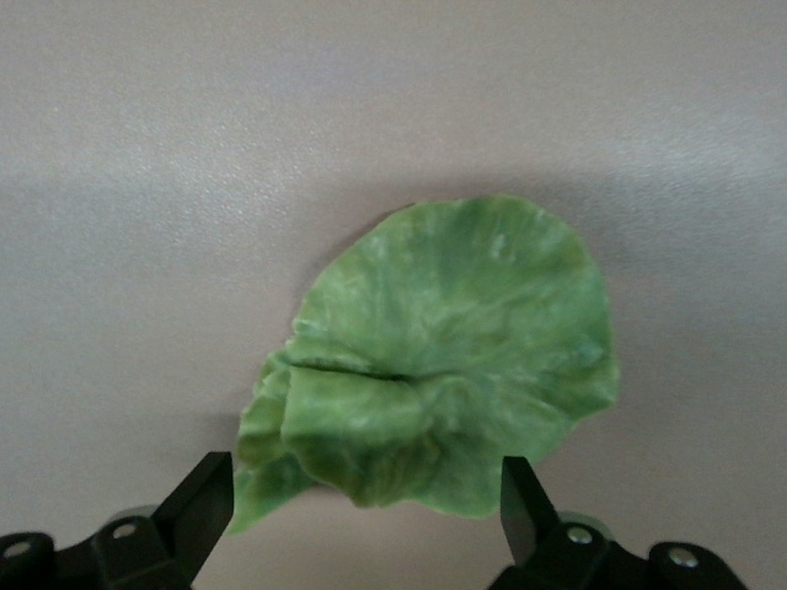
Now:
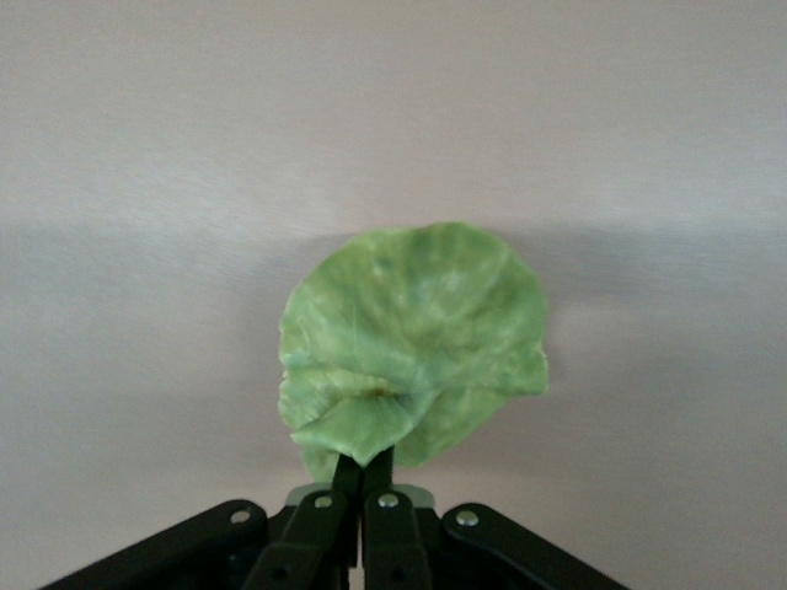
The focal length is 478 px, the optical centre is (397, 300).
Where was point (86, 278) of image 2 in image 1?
[124, 194]
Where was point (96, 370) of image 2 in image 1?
[142, 317]
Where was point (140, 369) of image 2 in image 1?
[200, 314]
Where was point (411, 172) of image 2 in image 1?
[563, 41]
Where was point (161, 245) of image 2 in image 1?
[224, 146]
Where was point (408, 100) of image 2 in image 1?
out of view
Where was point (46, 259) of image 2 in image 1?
[68, 169]
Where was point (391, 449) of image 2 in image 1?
on the gripper
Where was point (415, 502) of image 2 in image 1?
on the gripper
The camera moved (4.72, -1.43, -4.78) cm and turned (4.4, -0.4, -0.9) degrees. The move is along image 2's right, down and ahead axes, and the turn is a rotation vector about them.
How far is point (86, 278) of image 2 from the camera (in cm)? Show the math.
Same point in image 1: (124, 194)
Lens distortion: small
With the camera's turn undone = (124, 194) rotated by (-4.4, 0.4, 0.9) degrees = (134, 228)
Shift in y = 228 − 278 = -50 px
Pixels from centre = 228 − 300 = -72 px
Depth = (focal length × move down − pixels from centre × move ahead) ÷ shift = (478 × (-1.43) − (-72) × (-4.78)) ÷ (-50) = (-683.54 − 344.16) ÷ (-50) = -1027.7 ÷ (-50) = 20.6 cm
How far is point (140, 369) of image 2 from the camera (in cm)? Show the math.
Same point in image 1: (200, 314)
Lens distortion: small
With the camera's turn undone = (200, 314) rotated by (-4.4, 0.4, 0.9) degrees = (202, 348)
Shift in x = 202 − 140 = 62 px
Pixels from centre = 202 − 397 = -195 px
Depth = (focal length × move right − pixels from centre × move ahead) ÷ shift = (478 × 4.72 − (-195) × (-4.78)) ÷ 62 = (2256.16 − 932.1) ÷ 62 = 1324.06 ÷ 62 = 21.4 cm
